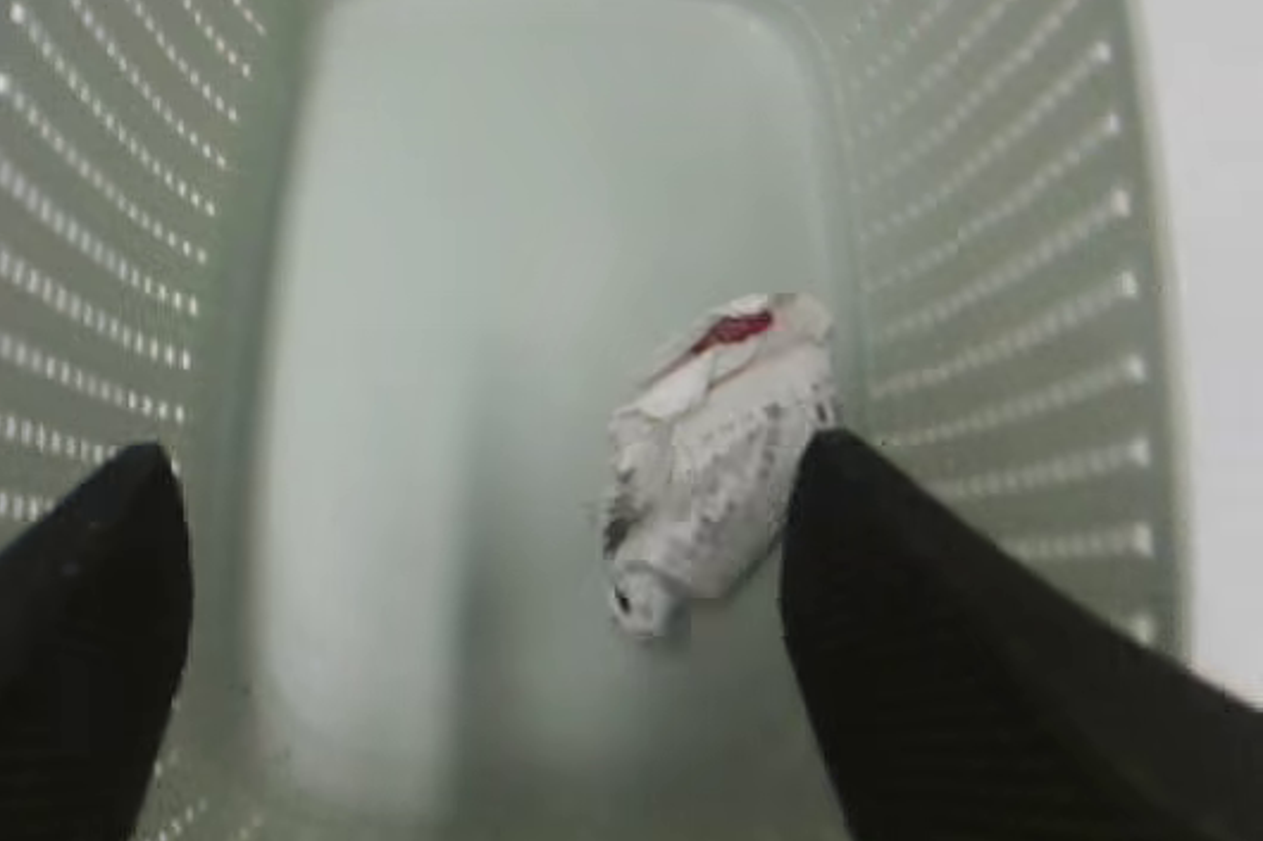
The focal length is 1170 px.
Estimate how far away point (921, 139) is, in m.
0.215
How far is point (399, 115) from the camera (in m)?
0.243
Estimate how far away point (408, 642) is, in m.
0.215
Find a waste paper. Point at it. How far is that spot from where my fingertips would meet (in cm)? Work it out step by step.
Where the fingertips would meet: at (494, 533), depth ≈ 12.1 cm
Waste paper: at (713, 461), depth ≈ 21.7 cm
Forward = object depth - fingertip depth = 21.7 - 12.1 = 9.6 cm
Right of the fingertips ≈ 4.0 cm
Down from the fingertips ≈ 0.7 cm
Distance = √(forward² + right² + down²) = √(9.6² + 4.0² + 0.7²) = 10.4 cm
